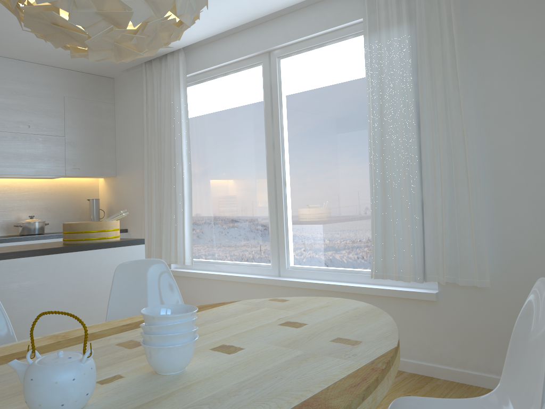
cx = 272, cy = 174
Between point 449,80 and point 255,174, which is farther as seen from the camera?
point 255,174

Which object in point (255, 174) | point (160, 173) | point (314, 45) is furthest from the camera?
point (160, 173)

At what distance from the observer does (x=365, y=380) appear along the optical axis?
1116mm

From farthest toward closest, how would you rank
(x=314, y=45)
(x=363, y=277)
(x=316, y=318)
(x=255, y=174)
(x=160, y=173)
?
1. (x=160, y=173)
2. (x=255, y=174)
3. (x=314, y=45)
4. (x=363, y=277)
5. (x=316, y=318)

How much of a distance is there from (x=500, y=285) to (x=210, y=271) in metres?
2.55

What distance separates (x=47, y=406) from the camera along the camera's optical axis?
0.97 metres

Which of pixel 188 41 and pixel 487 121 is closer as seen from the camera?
pixel 487 121

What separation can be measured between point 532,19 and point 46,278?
10.5ft

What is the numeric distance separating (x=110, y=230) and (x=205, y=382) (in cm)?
229

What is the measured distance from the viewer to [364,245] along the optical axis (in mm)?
3466

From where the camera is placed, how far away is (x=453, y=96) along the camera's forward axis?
292cm

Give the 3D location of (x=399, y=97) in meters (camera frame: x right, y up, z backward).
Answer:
(0.84, 0.51, -3.12)

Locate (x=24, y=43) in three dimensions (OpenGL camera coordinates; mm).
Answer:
(-2248, 1186, -4274)

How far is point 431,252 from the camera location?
2968 millimetres

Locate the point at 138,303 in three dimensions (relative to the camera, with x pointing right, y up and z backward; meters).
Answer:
(-0.67, -0.64, -2.35)

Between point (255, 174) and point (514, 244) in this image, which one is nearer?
point (514, 244)

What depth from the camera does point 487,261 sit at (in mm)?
2829

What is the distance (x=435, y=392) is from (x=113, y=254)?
7.18 feet

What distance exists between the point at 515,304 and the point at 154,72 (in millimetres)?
3861

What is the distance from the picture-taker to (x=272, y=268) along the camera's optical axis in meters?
3.98

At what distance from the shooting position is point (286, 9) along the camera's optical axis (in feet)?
12.7

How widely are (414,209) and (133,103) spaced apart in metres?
3.48

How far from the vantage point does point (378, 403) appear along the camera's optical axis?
3.71ft
